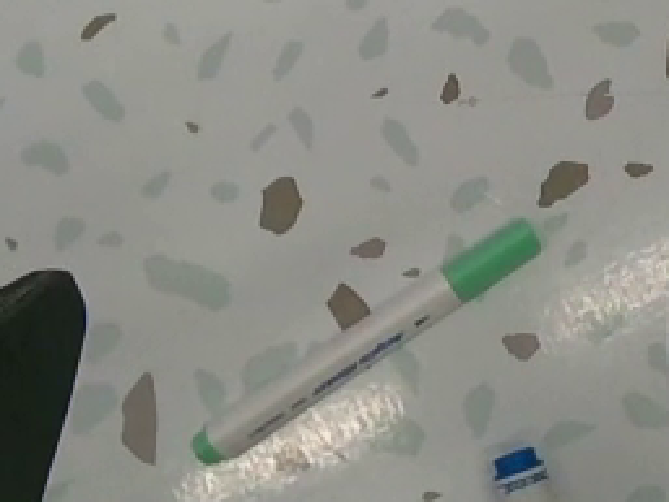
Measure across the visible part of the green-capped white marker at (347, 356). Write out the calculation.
Physical size: about 12.3 cm
Edge pixels: (196, 457), (536, 230)
Size in pixels = sqrt((536 - 196)^2 + (457 - 230)^2) = 409 px
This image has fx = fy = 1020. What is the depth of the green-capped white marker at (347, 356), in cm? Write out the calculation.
Distance from the camera = focal length * physical size / size in pixels = 1020 * 12.3 / 409 = 30.7 cm
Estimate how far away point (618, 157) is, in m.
0.321
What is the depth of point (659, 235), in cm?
31.3
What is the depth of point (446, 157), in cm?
32.8
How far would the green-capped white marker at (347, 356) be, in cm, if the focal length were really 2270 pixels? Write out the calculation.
Distance from the camera = focal length * physical size / size in pixels = 2270 * 12.3 / 409 = 68.3 cm
